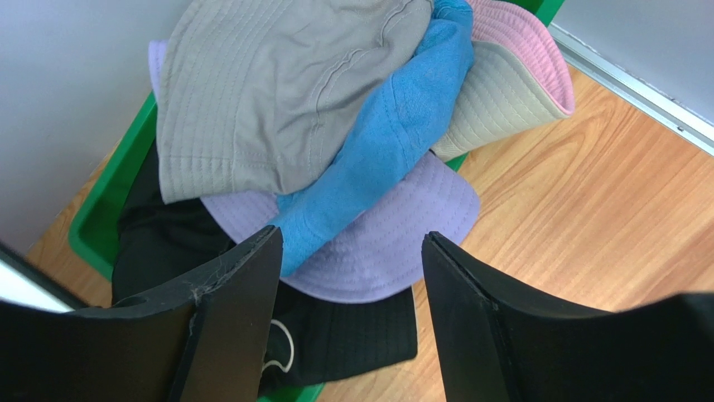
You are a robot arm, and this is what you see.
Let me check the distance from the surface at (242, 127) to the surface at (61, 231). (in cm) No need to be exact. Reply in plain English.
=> Straight-line distance, the surface at (242, 127) to the surface at (61, 231): 28 cm.
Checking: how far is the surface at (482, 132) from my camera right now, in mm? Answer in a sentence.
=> The camera sees the surface at (482, 132) at a depth of 207 mm.
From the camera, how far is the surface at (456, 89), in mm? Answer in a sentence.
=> From the viewpoint of this photo, the surface at (456, 89) is 203 mm away.
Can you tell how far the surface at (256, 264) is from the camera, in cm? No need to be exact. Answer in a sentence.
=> Measured from the camera, the surface at (256, 264) is 11 cm away.
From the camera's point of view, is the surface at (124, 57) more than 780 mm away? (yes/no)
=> no
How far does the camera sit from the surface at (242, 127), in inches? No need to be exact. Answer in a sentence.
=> In this image, the depth of the surface at (242, 127) is roughly 9 in.
